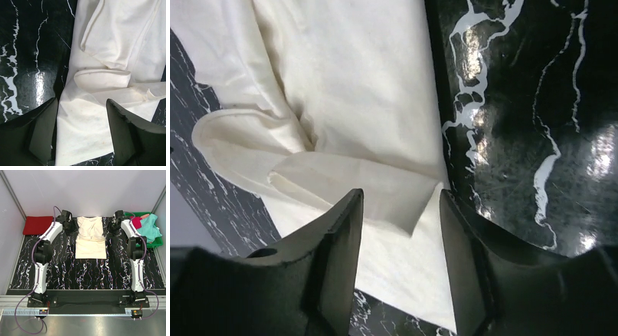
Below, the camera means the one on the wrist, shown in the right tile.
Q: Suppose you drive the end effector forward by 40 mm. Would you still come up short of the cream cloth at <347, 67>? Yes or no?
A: yes
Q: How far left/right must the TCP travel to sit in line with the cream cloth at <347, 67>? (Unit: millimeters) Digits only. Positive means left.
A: 32
